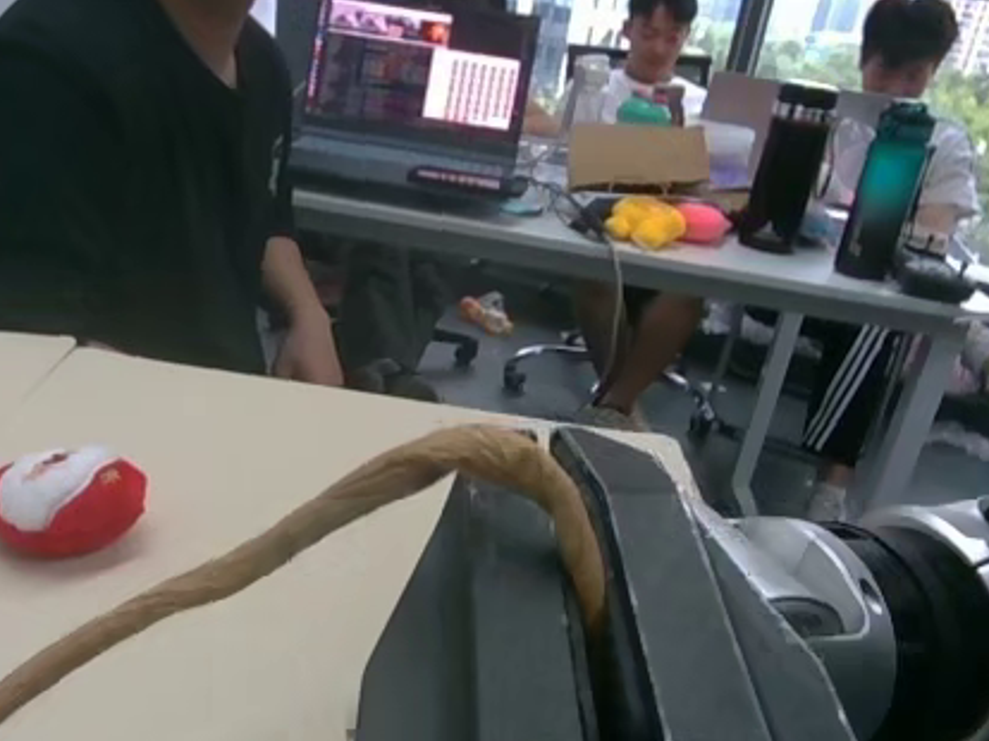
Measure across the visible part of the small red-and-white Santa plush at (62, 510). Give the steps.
True span: about 5.3 cm
Edge pixels: (55, 453), (68, 555)
Span in the image = sqrt((68 - 55)^2 + (555 - 453)^2) = 103 px
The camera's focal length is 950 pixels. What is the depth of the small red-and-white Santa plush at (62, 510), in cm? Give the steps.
Distance = focal length * true span / span in the image = 950 * 5.3 / 103 = 48.9 cm
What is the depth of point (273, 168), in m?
0.97
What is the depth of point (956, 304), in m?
1.05
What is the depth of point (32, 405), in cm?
65.7
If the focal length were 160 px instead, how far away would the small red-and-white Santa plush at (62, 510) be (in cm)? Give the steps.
Distance = focal length * true span / span in the image = 160 * 5.3 / 103 = 8.2 cm
